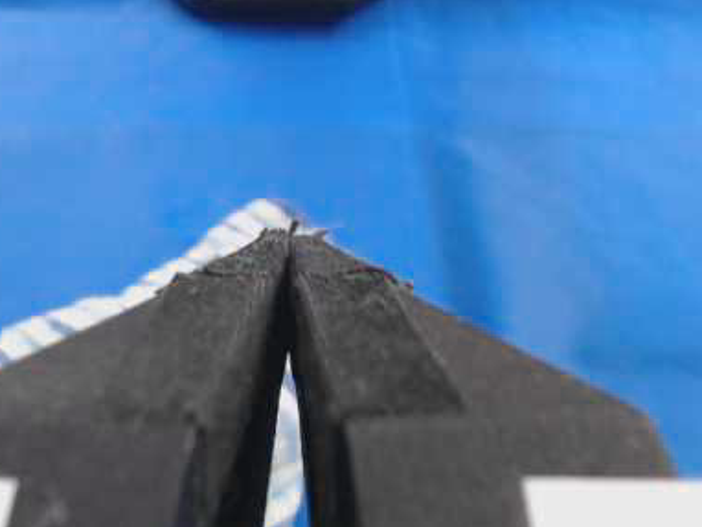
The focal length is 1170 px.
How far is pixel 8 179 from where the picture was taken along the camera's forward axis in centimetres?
50.8

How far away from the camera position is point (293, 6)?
1.949ft

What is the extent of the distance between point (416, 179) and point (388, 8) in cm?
13.2

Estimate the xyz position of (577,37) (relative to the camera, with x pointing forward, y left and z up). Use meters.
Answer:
(0.598, -0.115, 0.115)

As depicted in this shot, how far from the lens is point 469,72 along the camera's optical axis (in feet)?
1.885

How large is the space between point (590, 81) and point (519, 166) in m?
0.077

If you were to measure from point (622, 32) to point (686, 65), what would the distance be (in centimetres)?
3.8

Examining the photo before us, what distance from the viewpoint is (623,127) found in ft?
1.803

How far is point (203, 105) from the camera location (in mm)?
549

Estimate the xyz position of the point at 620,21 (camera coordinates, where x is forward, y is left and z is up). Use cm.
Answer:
(60.9, -13.9, 12.5)

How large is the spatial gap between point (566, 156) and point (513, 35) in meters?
0.094

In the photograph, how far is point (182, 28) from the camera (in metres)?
0.591

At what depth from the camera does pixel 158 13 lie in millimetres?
599

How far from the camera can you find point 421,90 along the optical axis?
56.2 centimetres

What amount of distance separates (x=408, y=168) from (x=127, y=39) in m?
0.167

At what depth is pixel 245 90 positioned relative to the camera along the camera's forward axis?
0.557m

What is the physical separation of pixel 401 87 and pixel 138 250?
0.161 m

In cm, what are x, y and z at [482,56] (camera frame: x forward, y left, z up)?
(58.4, -6.5, 10.3)
